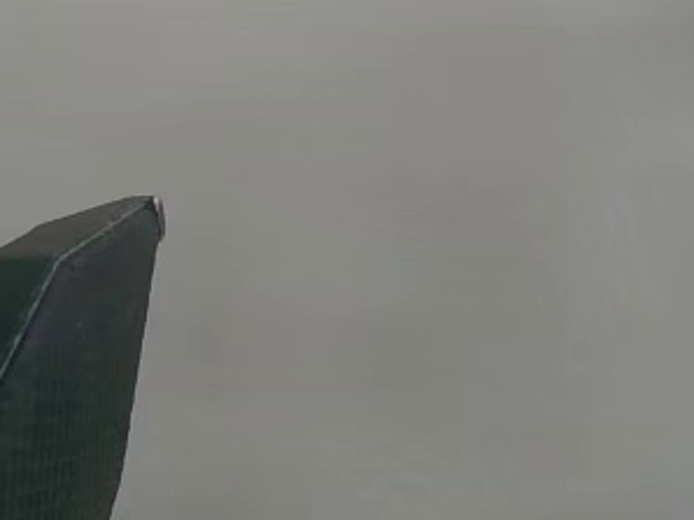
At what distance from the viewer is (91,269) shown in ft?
0.27

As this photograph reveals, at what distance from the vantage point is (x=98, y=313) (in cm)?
8.3

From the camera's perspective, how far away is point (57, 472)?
0.237 feet

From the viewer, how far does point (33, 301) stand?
0.07 m
